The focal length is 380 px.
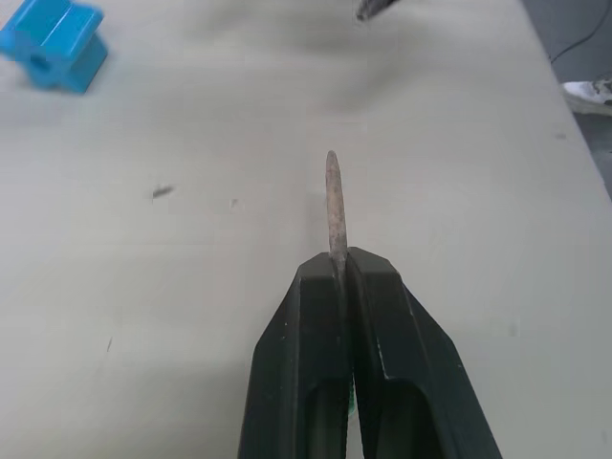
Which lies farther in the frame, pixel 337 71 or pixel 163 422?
pixel 337 71

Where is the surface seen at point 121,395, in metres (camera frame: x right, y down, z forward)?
(-0.046, 0.043, 0.095)

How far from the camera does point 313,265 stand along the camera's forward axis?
0.291 ft

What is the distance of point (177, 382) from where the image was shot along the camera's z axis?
0.317 feet

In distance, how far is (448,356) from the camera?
64mm

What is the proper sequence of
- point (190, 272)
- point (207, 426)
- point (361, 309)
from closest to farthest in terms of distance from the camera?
point (361, 309) < point (207, 426) < point (190, 272)

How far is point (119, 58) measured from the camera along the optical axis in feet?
0.537

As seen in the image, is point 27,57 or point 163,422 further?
point 27,57

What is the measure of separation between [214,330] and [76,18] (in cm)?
12.9

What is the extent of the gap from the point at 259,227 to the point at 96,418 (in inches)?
2.63

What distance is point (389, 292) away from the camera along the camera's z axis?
0.237 feet

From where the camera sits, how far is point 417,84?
0.160 metres

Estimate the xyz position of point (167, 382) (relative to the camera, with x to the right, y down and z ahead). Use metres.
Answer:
(-0.035, 0.040, 0.097)

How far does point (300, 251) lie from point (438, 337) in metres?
0.058

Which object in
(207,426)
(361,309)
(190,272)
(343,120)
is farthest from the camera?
(343,120)

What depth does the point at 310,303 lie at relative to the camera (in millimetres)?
70

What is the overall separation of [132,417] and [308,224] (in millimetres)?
72

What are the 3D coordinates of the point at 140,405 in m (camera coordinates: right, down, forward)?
(-0.041, 0.045, 0.094)

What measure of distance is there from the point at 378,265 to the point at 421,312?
0.015m

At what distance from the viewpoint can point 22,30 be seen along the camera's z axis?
0.429ft

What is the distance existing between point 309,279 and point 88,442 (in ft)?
0.223

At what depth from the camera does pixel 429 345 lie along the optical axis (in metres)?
0.065

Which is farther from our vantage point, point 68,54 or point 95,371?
point 68,54
